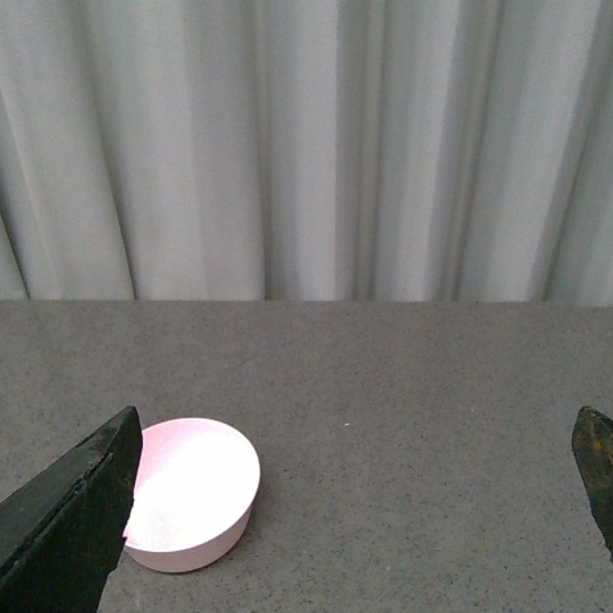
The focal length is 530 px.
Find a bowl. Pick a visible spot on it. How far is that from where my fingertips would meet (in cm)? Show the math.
Where the fingertips would meet: at (345, 420), depth ~ 10.0 cm
Bowl: at (191, 491), depth ~ 43.6 cm
Ahead = object depth - fingertip depth = 43.6 - 10.0 = 33.6 cm
Right of the fingertips ~ -10.1 cm
Down from the fingertips ~ 13.5 cm
Total distance = sqrt(ahead**2 + right**2 + down**2) = sqrt(33.6**2 + (-10.1)**2 + 13.5**2) = 37.6 cm
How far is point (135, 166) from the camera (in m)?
0.616
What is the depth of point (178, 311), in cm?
68.6
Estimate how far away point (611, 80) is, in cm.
60.2
